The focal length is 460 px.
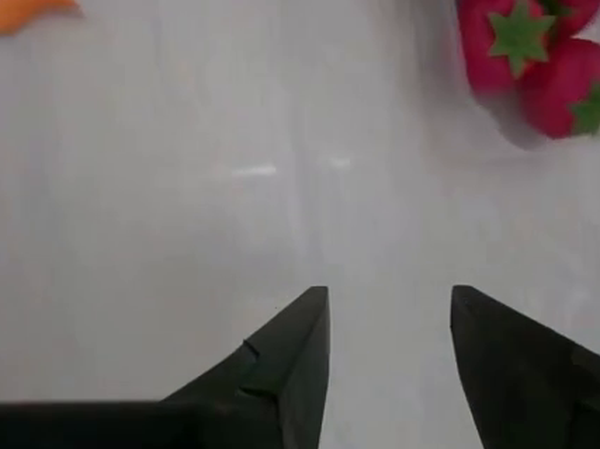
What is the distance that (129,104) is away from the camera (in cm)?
28.9

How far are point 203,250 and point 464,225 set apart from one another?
0.188m

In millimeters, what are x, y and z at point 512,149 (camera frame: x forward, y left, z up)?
(341, -166, 59)

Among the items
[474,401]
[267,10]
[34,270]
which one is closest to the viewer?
[474,401]

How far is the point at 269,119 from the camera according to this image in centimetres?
30.5

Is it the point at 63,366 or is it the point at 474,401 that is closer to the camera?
the point at 474,401

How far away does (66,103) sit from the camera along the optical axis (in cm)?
28.3

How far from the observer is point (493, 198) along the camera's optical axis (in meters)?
0.336

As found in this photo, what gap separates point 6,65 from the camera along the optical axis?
27.7cm

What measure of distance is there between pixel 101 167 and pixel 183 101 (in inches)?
2.49

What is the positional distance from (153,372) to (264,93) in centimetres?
19.0

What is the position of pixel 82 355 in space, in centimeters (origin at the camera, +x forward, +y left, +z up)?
(28.0, 12.7, -7.7)

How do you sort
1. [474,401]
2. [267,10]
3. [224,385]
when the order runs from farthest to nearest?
[267,10] → [474,401] → [224,385]

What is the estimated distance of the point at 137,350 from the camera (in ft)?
0.939

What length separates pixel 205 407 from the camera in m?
0.039

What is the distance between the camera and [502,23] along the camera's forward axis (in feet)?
0.884

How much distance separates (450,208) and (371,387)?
0.141m

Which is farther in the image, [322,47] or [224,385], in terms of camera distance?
[322,47]

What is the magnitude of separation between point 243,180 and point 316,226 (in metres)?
0.057

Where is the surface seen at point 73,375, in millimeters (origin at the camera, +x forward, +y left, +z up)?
(279, 131, -88)

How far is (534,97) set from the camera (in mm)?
292

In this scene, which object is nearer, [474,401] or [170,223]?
[474,401]
